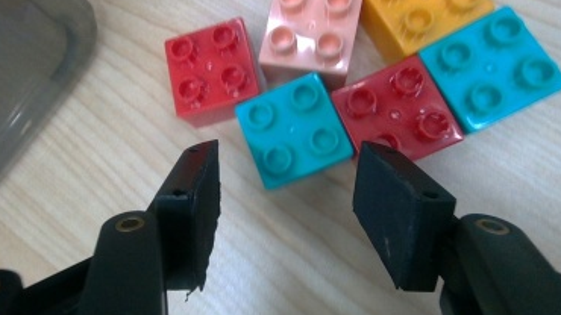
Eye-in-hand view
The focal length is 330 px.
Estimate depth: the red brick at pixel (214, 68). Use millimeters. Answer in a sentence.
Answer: From where the picture was taken, the red brick at pixel (214, 68) is about 120 mm away.
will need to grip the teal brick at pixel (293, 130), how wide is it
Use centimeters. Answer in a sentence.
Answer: Measured across, the teal brick at pixel (293, 130) comes to 3 cm.
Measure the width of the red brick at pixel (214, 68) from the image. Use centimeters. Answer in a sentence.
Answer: A gripper closing on the red brick at pixel (214, 68) needs an opening of about 3 cm.
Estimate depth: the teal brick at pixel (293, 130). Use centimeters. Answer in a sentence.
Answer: Measured from the camera, the teal brick at pixel (293, 130) is 11 cm away.
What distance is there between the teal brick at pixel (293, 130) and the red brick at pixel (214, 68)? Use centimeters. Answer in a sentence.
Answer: The vector from the teal brick at pixel (293, 130) to the red brick at pixel (214, 68) has a length of 4 cm.
